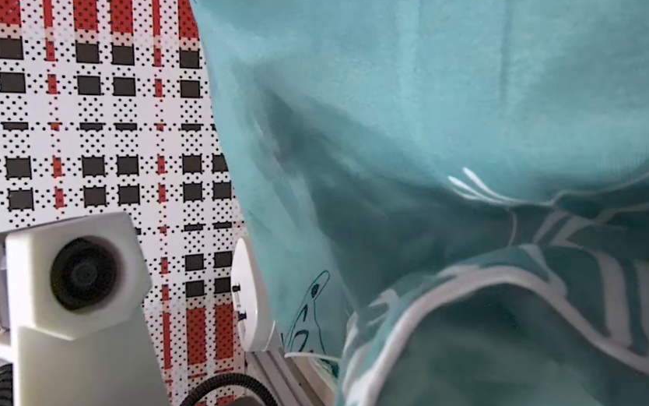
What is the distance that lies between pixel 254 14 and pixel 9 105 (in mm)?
460

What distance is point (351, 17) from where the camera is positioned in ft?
0.440

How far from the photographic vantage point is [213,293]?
65.9 centimetres

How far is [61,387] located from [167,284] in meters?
0.492

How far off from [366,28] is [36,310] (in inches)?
4.52

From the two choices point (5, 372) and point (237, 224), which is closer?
point (5, 372)

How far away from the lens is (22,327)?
152 mm

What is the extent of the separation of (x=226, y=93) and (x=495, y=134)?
0.447 ft

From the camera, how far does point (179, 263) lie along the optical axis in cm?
63.6

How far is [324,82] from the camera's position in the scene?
0.504ft

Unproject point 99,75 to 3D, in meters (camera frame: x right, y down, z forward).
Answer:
(-0.239, -0.128, 0.570)

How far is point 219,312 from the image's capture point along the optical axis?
66.7cm

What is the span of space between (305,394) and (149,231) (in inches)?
11.21

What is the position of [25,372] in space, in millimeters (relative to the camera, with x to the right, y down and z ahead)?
(-83, 44, 150)

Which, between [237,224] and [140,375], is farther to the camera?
[237,224]

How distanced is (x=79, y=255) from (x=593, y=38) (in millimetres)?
147

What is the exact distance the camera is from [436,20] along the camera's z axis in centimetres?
11.0

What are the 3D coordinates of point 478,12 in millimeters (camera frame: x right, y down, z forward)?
(30, -35, 100)

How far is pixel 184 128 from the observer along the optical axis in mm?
614

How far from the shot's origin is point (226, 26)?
19.9 cm
